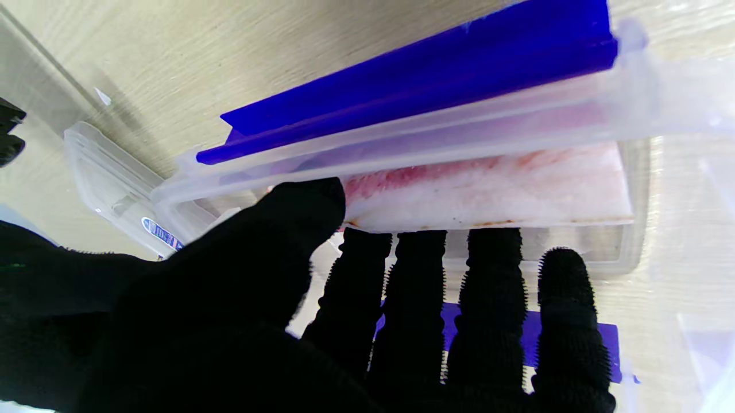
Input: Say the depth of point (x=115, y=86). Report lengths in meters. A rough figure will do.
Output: Roughly 0.20 m from the viewpoint.
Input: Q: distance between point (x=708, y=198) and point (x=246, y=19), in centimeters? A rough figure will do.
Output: My estimate is 20 cm.
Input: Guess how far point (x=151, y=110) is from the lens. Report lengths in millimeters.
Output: The camera is 201 mm from point (x=151, y=110).
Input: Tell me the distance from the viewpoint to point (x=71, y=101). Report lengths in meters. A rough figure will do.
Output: Around 0.23 m.
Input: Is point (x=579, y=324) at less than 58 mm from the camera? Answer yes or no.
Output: no
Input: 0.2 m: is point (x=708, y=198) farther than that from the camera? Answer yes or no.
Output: no
